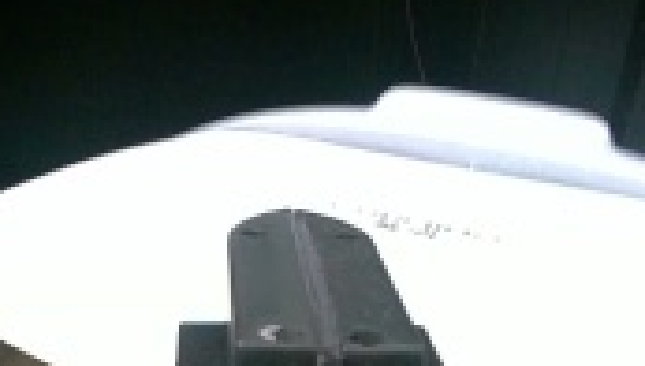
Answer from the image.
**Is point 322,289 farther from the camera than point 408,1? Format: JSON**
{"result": false}

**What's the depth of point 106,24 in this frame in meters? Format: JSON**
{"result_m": 1.26}

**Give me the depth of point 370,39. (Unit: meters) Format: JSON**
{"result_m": 1.61}

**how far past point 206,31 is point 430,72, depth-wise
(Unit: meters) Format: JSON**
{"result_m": 0.28}

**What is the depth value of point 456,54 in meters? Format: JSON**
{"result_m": 1.70}

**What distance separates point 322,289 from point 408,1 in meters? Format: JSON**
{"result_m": 1.54}

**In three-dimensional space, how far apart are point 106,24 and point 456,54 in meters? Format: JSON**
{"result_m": 0.75}

